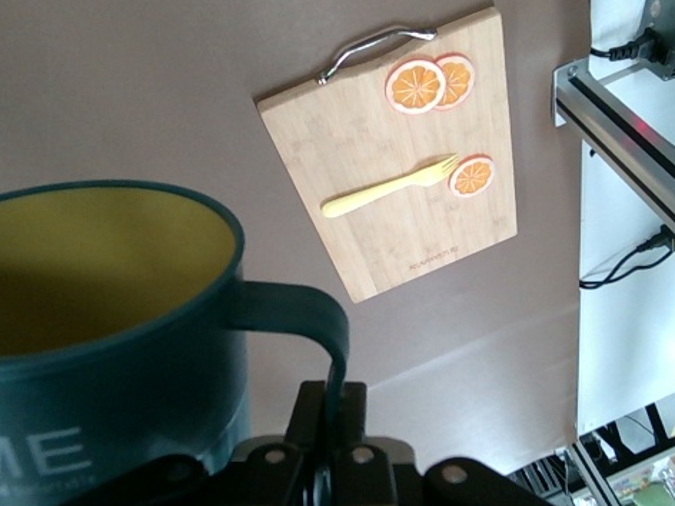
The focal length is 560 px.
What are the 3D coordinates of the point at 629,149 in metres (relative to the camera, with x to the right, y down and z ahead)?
(0.272, -0.097, 0.496)

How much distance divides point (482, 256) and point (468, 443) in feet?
2.221

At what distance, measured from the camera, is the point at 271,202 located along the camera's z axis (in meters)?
0.595

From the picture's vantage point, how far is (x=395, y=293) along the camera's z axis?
0.776 metres

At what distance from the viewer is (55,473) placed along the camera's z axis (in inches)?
4.38

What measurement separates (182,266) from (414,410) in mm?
967

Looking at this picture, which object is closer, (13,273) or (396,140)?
(13,273)

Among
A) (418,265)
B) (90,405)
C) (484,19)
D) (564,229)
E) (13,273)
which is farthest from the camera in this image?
(564,229)

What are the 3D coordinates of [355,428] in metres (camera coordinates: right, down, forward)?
(0.005, 0.043, 0.137)

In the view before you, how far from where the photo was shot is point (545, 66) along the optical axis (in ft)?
1.831

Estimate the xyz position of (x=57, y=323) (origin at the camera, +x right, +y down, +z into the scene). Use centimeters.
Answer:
(-8.4, 2.1, 17.3)

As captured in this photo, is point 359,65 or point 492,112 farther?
point 492,112

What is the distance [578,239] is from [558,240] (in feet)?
0.123

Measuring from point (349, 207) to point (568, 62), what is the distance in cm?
27.8

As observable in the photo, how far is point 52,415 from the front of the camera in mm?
104

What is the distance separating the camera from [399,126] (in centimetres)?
54.7

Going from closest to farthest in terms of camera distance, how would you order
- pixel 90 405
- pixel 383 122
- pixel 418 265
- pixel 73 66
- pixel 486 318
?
pixel 90 405 → pixel 73 66 → pixel 383 122 → pixel 418 265 → pixel 486 318

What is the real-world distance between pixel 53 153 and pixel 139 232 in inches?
14.79

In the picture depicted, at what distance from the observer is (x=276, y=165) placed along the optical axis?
563 mm

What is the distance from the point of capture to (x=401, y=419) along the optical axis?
1.080 meters

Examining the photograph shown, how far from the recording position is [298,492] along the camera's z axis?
0.386 ft

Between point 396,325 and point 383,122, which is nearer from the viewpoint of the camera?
point 383,122

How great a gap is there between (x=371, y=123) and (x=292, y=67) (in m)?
0.095
